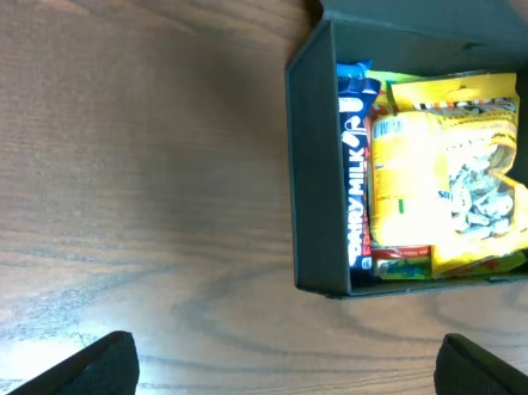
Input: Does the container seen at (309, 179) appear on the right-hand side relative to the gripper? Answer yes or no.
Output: yes
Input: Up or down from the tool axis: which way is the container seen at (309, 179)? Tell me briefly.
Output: Move down.
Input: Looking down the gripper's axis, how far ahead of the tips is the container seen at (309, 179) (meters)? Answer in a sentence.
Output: Along the gripper's pointing direction, the container seen at (309, 179) lies ahead of the fingertips by 0.195 m.
